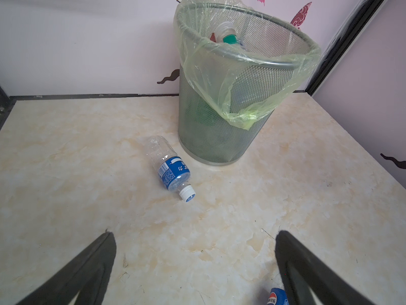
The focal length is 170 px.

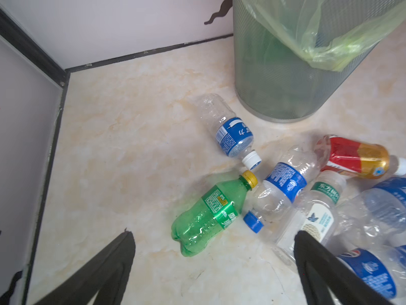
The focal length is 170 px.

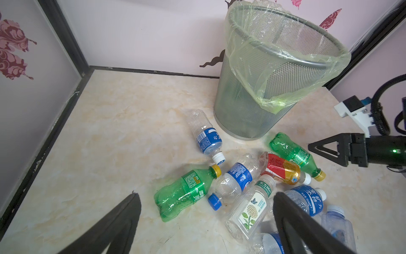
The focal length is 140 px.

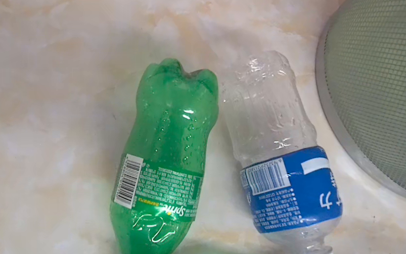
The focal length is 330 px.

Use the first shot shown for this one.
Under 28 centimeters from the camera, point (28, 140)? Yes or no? No
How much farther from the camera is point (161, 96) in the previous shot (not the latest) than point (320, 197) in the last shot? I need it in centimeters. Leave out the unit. 29.3
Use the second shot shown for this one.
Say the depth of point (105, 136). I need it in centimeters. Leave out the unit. 40.9
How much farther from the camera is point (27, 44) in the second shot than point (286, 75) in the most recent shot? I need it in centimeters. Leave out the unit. 18.6
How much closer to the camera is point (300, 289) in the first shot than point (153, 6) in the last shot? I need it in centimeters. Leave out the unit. 22.2
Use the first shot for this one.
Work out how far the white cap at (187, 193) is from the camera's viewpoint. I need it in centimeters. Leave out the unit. 35.7
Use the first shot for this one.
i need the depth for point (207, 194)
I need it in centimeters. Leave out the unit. 41.3
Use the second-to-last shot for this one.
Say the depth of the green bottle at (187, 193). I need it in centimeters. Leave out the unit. 29.7
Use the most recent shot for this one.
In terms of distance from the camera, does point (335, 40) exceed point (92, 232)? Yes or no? Yes
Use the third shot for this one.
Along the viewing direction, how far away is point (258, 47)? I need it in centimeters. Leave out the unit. 24.4
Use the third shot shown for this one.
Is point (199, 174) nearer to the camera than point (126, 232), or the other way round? point (126, 232)
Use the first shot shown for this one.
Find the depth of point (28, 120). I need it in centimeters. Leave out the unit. 42.5
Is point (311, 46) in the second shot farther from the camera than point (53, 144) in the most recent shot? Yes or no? No
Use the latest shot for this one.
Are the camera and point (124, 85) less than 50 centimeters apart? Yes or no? Yes
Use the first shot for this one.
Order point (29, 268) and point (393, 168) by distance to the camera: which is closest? point (29, 268)
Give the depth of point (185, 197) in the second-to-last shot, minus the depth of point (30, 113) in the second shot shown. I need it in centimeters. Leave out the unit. -14.8
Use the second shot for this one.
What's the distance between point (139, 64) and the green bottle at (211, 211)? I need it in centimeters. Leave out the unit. 43.1
